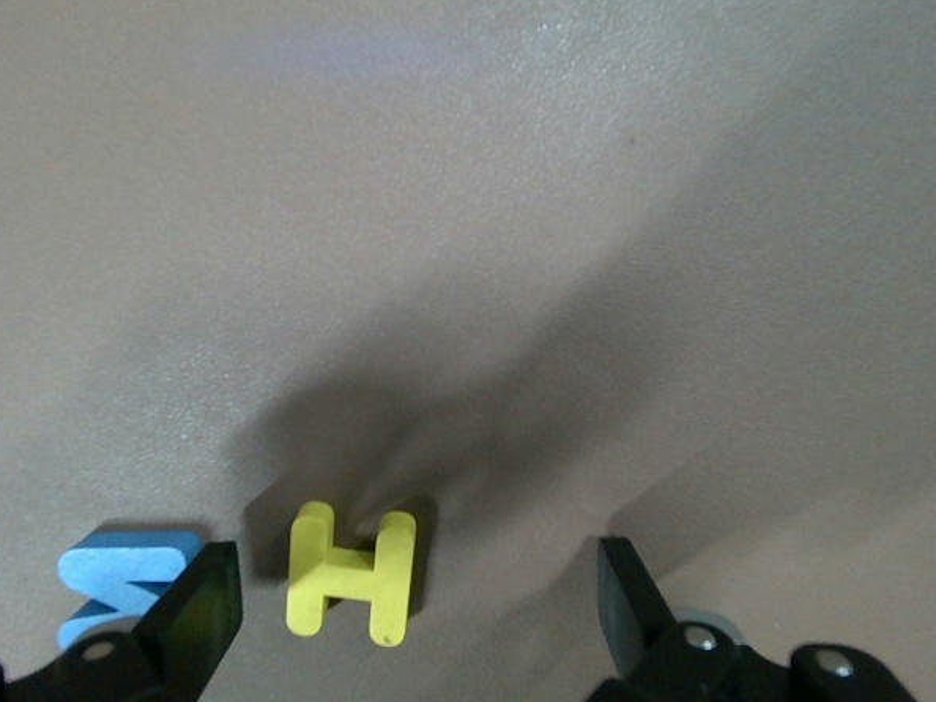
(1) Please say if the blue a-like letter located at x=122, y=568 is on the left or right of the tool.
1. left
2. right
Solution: 1
